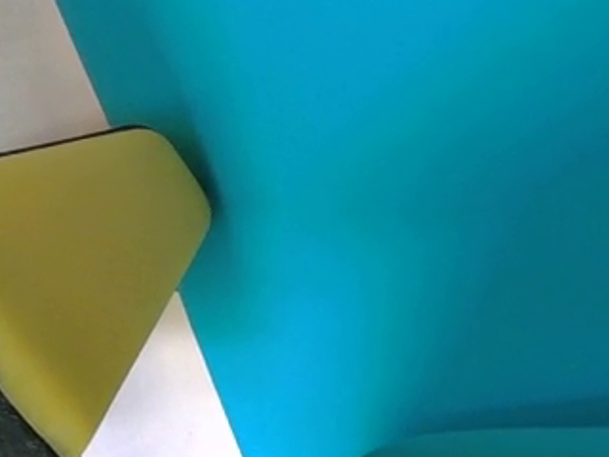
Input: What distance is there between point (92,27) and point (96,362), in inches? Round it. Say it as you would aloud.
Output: Two inches.
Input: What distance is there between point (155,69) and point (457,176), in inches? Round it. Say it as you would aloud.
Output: Two inches.
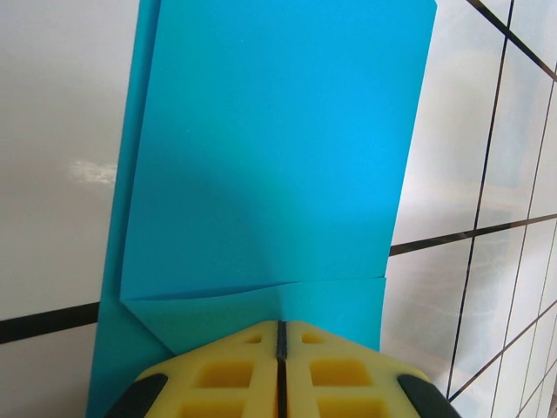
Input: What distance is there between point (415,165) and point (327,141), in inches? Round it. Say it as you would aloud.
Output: Two inches.
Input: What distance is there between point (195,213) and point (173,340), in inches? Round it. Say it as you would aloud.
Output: One inch.
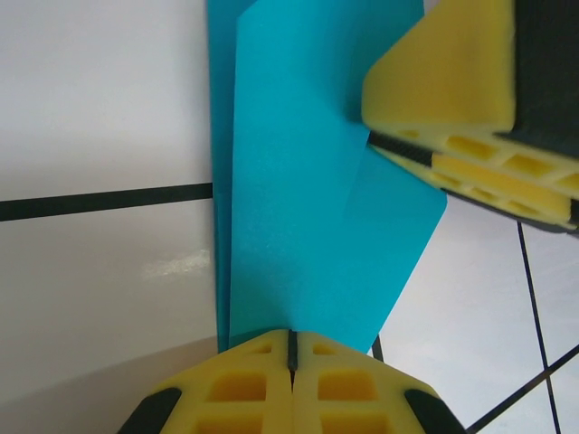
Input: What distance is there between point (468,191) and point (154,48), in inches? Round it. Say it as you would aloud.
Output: Four inches.
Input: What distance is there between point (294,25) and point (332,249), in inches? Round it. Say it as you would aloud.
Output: Three inches.
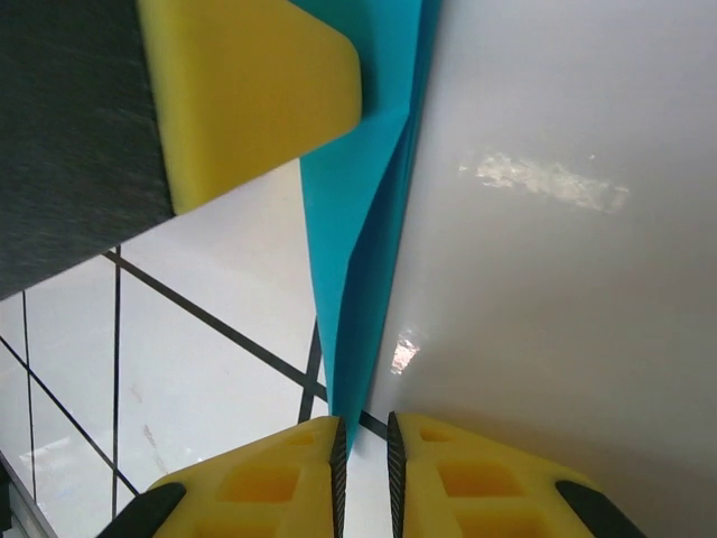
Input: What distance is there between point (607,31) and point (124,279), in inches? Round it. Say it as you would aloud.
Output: Six inches.
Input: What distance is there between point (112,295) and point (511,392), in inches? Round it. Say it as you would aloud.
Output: Six inches.
